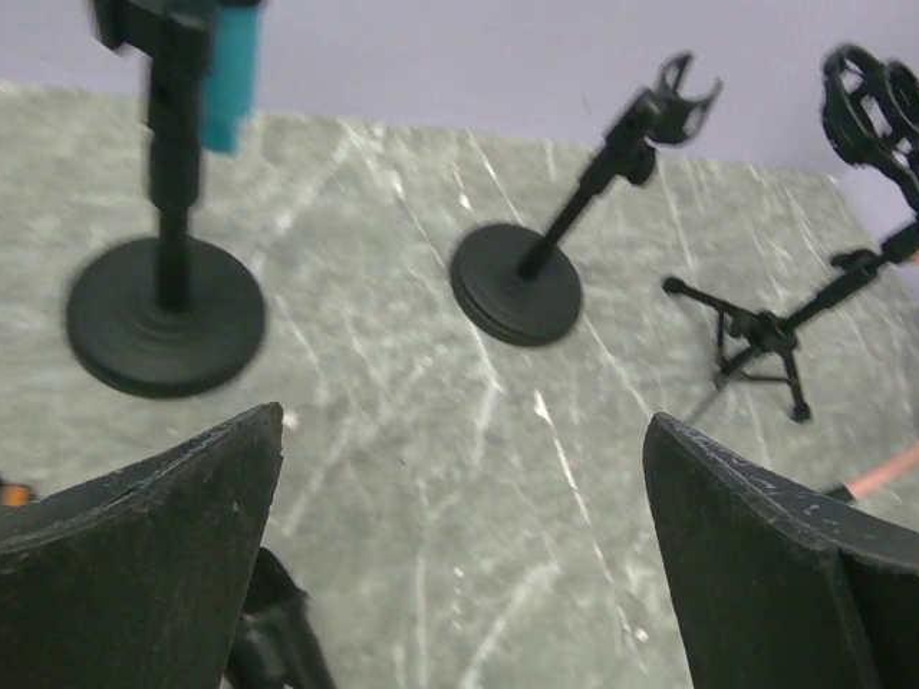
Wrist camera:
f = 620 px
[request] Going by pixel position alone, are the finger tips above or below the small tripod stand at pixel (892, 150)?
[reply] Below.
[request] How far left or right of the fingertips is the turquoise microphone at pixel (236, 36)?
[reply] Left: 10.2 cm.
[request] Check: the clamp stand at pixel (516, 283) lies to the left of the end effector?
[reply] No.
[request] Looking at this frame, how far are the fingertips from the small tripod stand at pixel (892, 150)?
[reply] 37.3 cm.
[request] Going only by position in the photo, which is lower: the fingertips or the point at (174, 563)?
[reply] The point at (174, 563).
